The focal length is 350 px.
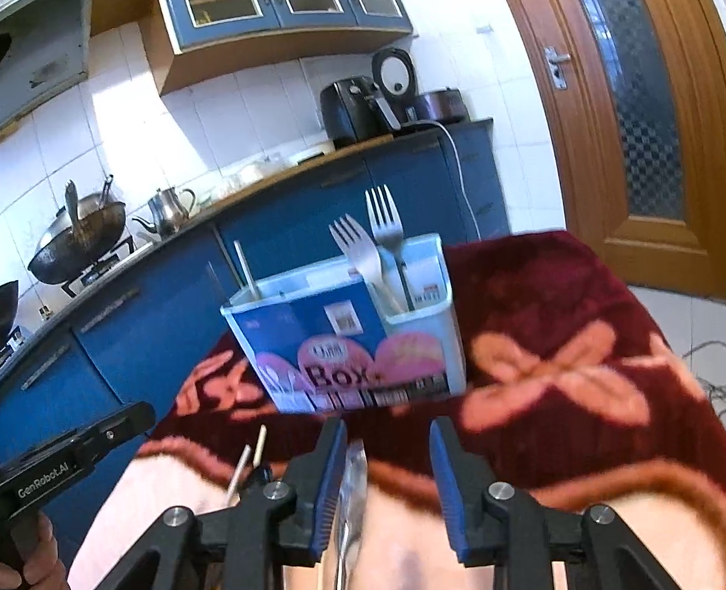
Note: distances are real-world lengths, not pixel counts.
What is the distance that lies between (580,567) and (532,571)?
23 millimetres

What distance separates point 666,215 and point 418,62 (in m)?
1.297

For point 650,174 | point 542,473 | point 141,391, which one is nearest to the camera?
point 542,473

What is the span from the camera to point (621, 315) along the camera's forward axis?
256 mm

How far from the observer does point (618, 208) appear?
1.077m

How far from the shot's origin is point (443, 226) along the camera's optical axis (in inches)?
47.20

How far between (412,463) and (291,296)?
0.473 feet

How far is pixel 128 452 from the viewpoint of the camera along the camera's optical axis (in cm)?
56.9

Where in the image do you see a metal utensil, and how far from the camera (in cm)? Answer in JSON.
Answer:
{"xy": [352, 505], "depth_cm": 19.2}

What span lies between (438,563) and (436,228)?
44.25 inches

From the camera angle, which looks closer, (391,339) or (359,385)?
(391,339)

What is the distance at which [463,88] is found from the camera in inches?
51.91

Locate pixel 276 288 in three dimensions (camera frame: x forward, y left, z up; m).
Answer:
(0.326, 0.084, 0.008)

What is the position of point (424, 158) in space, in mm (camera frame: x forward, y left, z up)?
(1099, -203, 472)

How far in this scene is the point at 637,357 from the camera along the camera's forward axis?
0.223 meters

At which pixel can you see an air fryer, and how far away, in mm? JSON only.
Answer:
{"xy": [352, 108], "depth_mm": 1123}

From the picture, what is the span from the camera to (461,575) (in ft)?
0.419

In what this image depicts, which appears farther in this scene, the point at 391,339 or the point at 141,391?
the point at 141,391

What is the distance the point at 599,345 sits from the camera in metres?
0.248
